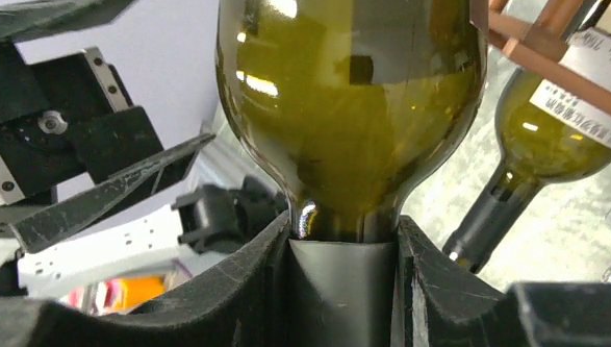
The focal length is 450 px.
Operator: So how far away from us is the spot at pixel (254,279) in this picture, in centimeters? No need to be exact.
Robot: 9 centimeters
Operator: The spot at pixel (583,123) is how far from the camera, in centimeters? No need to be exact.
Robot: 21 centimeters
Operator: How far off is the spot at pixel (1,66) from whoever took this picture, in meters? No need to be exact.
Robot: 0.28 meters
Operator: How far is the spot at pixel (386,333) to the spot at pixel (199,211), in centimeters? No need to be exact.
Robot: 51 centimeters
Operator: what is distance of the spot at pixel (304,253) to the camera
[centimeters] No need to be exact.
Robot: 11 centimeters
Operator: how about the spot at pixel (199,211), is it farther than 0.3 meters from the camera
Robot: yes
